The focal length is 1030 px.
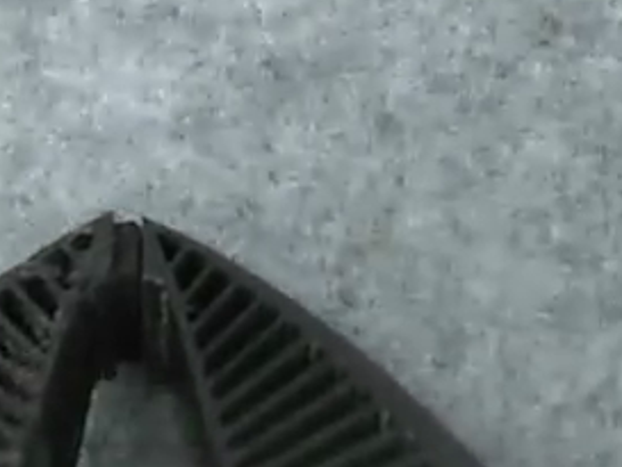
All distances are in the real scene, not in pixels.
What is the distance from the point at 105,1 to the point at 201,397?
6.2 centimetres

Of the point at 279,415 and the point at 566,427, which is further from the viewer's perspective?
the point at 566,427

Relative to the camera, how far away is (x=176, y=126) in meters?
0.140

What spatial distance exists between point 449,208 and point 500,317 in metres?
0.016

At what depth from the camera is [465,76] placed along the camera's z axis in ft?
0.467

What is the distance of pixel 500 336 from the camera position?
143 mm

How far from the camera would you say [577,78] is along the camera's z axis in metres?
0.143

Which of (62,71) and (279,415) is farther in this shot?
(62,71)

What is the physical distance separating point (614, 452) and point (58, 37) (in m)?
0.092

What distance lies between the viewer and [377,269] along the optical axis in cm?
14.1

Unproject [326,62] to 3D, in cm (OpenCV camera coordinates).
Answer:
(0.2, -2.3, 14.1)

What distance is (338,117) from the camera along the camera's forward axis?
14.1cm

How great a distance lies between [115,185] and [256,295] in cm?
3.4

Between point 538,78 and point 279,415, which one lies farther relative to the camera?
point 538,78

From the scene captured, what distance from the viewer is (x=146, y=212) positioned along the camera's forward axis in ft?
0.457

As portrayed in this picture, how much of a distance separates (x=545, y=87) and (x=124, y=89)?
57mm

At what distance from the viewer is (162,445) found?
13.7 cm

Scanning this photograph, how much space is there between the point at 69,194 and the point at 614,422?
77 mm

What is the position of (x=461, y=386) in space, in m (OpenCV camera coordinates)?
(0.019, 0.020, 0.142)

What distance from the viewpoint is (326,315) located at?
14.1cm

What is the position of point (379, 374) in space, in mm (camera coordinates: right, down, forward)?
(7, 14, 105)
